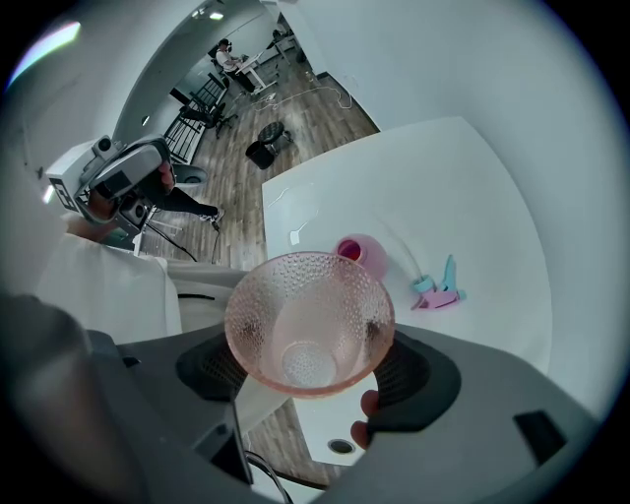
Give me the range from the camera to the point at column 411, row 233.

24.0 centimeters.

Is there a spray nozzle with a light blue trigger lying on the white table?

Yes

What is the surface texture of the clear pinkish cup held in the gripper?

Bumpy, dimpled texture

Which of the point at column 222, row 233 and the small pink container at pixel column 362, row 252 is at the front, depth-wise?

The small pink container at pixel column 362, row 252.

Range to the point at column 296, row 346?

7.4 centimeters.

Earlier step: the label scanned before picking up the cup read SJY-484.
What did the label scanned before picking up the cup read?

The scanned label read SJY-484.

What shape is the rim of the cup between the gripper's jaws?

Round

